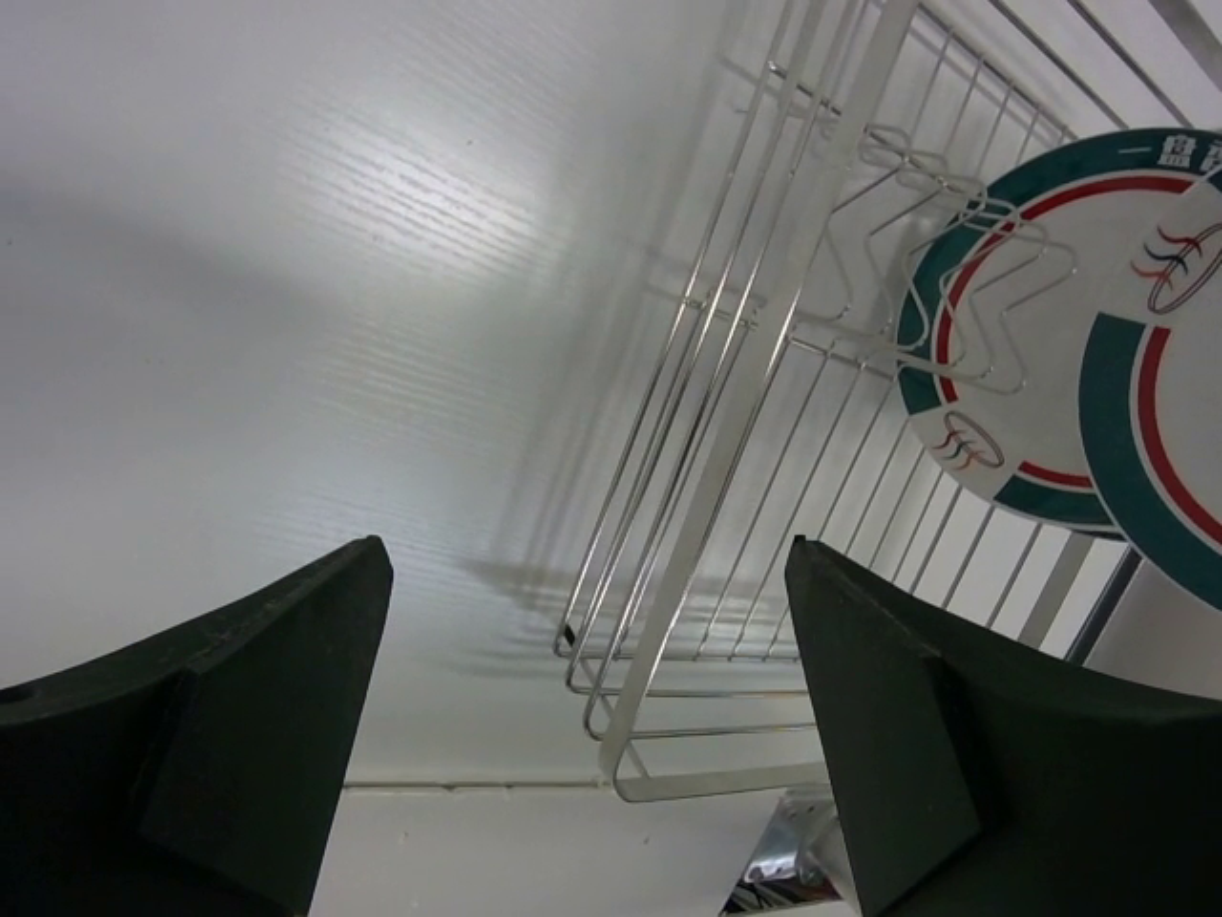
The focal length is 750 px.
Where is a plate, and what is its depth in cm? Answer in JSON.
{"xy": [1012, 316], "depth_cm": 40.6}
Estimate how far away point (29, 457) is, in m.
0.262
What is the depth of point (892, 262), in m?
0.436
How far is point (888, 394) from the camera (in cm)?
47.2
